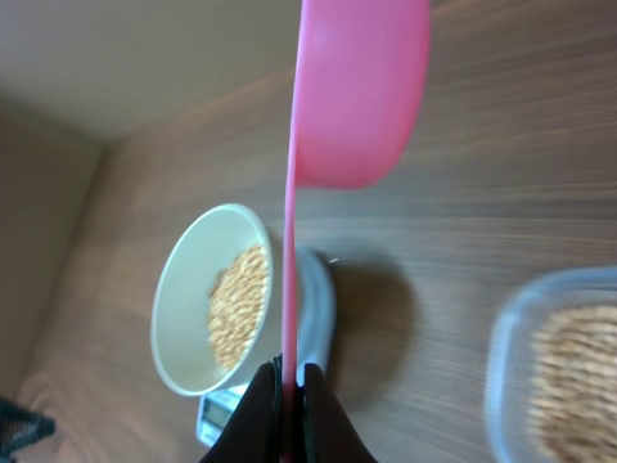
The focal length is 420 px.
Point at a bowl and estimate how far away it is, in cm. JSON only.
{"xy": [228, 230], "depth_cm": 42.0}
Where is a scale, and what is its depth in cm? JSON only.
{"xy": [316, 295], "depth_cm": 37.8}
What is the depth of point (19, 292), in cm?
95.3
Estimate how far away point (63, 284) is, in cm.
94.9
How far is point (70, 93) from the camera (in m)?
0.828
